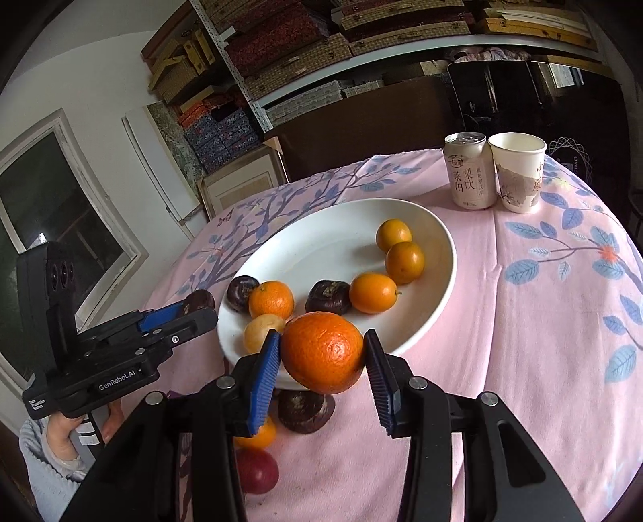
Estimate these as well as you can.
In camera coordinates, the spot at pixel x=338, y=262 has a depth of 292 mm.
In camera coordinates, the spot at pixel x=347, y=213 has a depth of 328 mm.
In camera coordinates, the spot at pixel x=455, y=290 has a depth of 198 mm.
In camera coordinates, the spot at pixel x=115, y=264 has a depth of 1051 mm.
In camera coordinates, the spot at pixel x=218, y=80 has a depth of 1124 mm.
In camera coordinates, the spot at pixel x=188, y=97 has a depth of 1148 mm.
